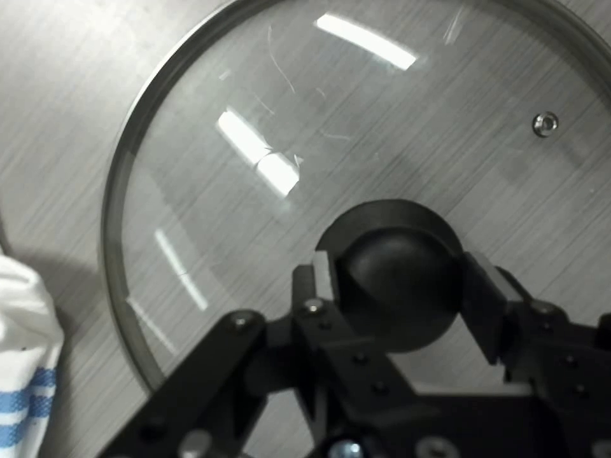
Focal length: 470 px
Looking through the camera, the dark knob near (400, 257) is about 15.3 centimeters away.
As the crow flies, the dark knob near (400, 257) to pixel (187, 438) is 9.1 centimeters.
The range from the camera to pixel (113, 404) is 23.5 centimeters.
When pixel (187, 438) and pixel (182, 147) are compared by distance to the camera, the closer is pixel (187, 438).
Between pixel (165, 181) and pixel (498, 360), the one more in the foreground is pixel (498, 360).
